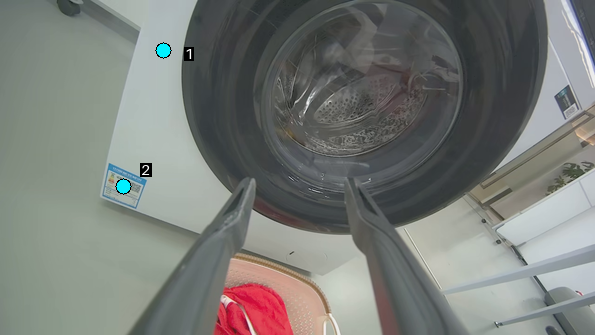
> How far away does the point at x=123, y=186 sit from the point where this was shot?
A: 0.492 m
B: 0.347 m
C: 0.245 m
A: 0.492 m
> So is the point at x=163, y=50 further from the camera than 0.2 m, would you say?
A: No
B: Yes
B: Yes
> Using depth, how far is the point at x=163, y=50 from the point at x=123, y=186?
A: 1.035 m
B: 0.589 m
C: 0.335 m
C: 0.335 m
